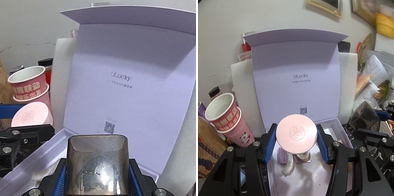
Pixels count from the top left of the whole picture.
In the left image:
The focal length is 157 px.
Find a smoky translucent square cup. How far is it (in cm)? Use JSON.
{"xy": [97, 168], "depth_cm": 10.3}
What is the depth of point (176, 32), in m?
0.177
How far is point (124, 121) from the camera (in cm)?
25.3
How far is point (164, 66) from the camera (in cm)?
19.9
